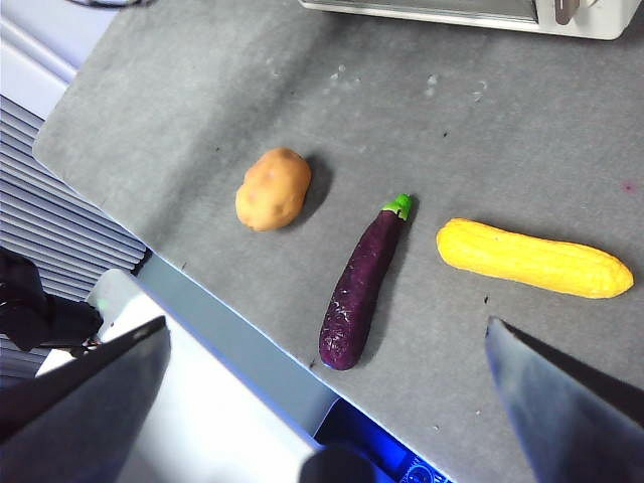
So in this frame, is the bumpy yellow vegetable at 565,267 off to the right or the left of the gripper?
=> right
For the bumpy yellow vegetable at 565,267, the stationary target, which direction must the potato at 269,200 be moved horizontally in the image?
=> right
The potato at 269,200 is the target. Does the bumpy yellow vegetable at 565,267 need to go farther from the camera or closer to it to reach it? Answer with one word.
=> farther
